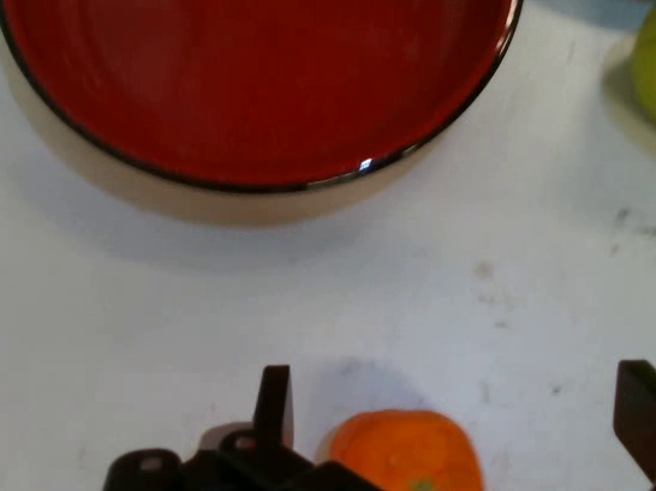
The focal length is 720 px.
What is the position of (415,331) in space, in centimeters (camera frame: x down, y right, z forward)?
(3.9, 3.9, 32.9)

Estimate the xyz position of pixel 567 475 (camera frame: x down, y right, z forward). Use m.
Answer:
(0.099, 0.102, 0.313)

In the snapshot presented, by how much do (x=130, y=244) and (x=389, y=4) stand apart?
177 millimetres

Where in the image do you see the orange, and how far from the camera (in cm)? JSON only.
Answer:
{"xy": [410, 453], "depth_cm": 26.7}

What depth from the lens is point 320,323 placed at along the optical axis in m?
0.328

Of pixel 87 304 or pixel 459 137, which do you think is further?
pixel 459 137

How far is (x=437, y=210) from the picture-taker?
0.347m

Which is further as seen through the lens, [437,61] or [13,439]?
[437,61]

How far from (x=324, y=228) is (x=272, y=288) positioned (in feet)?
0.125

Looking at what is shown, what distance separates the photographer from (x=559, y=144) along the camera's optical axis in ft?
1.179

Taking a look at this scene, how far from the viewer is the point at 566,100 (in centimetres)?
36.7

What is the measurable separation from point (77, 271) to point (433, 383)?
168 mm

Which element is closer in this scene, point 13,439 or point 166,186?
point 13,439

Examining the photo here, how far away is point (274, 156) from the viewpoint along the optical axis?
0.341 m

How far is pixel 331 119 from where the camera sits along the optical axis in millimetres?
353

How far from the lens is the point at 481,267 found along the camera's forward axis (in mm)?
339

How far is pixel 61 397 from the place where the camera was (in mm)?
313
